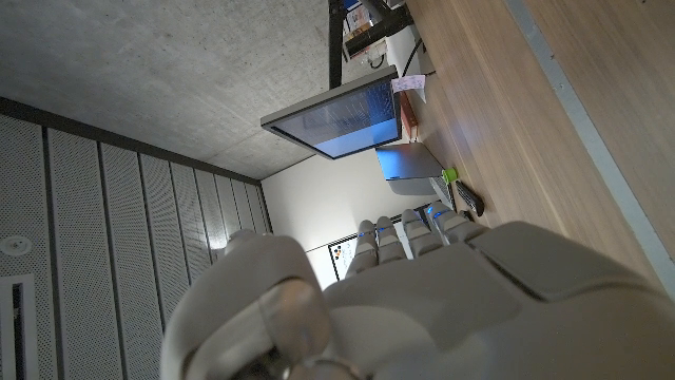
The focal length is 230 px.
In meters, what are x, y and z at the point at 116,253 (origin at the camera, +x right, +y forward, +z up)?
(-1.098, 1.155, -0.236)

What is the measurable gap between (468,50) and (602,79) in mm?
209

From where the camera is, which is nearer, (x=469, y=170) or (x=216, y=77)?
(x=469, y=170)

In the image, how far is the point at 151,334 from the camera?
1166mm

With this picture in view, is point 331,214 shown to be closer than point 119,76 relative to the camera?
No

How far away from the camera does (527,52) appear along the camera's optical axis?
23.2 cm

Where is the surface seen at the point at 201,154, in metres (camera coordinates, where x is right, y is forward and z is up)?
(-1.072, 1.834, 0.340)

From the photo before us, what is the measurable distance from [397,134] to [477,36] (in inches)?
26.88

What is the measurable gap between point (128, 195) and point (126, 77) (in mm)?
577

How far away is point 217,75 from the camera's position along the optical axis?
124.1 cm

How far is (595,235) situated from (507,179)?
0.143 meters

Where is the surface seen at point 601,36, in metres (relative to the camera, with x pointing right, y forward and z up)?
(0.182, 0.162, 0.105)

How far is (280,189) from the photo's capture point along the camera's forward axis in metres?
2.536

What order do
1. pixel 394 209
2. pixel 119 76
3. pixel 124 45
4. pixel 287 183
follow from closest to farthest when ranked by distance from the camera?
pixel 124 45 → pixel 119 76 → pixel 394 209 → pixel 287 183

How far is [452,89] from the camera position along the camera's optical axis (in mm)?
447

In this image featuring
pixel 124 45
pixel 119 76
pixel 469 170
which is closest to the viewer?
pixel 469 170

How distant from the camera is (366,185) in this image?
7.563 feet

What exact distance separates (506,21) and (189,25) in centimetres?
119.7

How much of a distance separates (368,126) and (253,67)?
0.836 meters

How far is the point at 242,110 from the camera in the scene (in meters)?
1.533

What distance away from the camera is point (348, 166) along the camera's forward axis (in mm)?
2381

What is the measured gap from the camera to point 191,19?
96.0 cm

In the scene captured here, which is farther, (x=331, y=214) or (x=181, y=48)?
(x=331, y=214)
